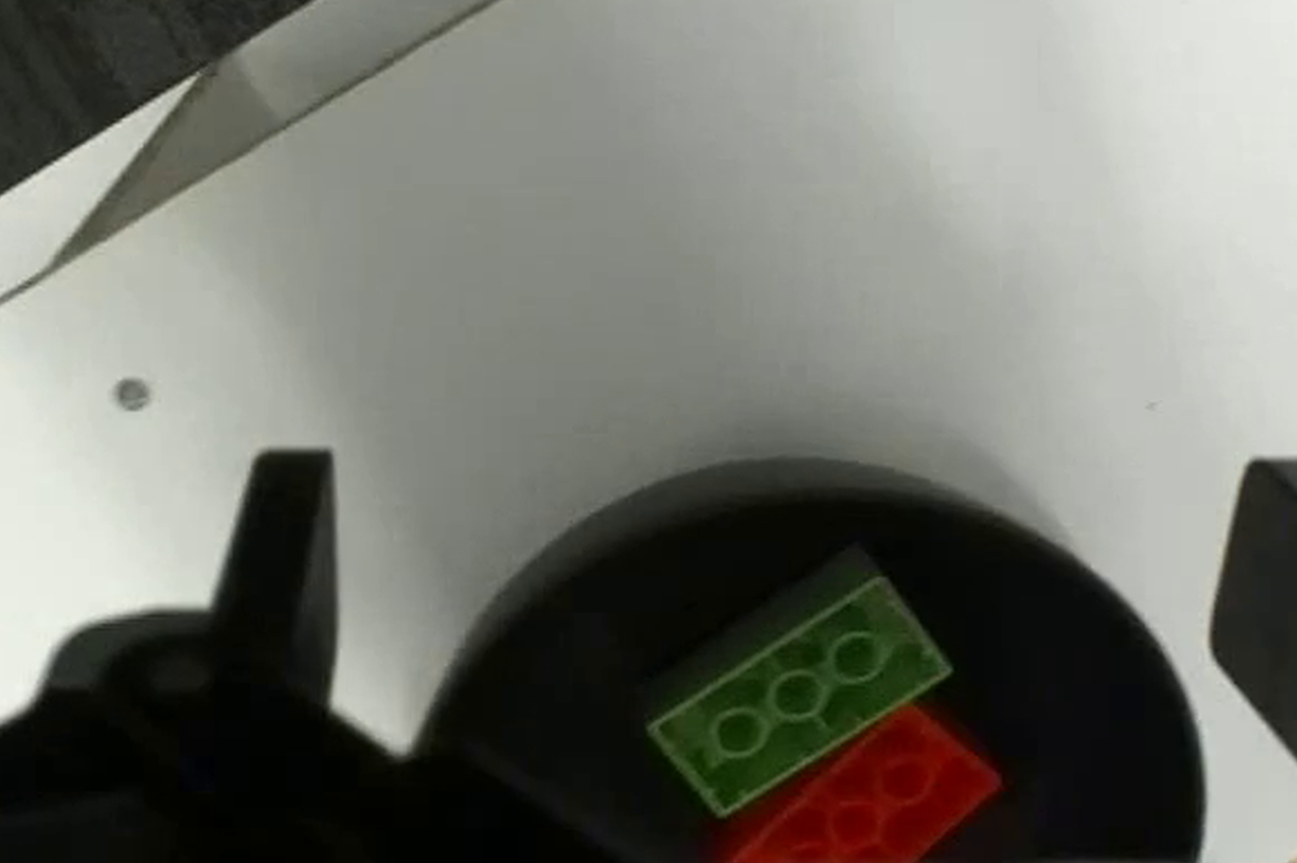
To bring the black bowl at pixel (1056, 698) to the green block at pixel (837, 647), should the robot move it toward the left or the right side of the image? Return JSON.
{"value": "left"}
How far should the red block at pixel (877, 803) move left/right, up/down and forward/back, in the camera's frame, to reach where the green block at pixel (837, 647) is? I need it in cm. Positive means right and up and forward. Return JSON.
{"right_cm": -1.4, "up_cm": 4.0, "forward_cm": -1.7}
